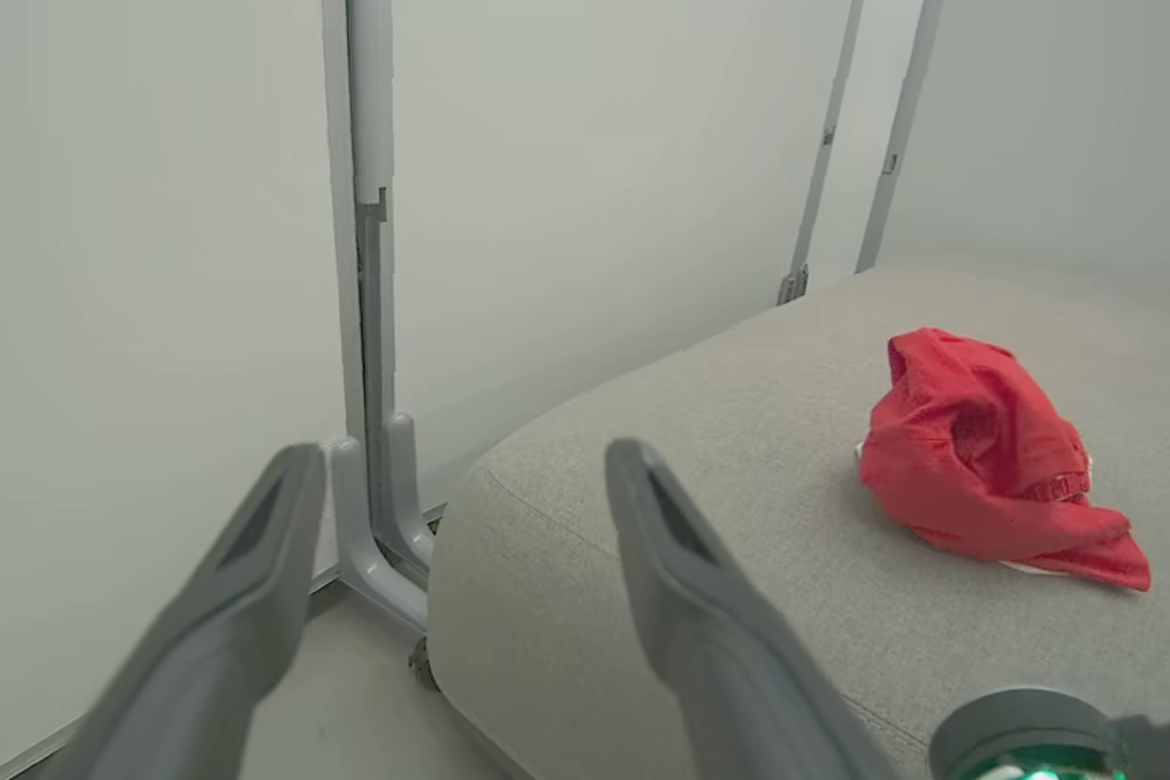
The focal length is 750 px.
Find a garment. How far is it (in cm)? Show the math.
Location: (971, 453)
Opposite edges: (994, 559), (1039, 387)
Apparent span = √((1039 - 994)² + (559 - 387)²) = 178 px
Real span ≈ 10.5 cm
Distance = focal length × real span / apparent span = 750 × 10.5 / 178 = 44.2 cm
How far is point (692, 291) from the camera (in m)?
1.300
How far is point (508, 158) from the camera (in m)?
0.857
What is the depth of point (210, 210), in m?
0.619
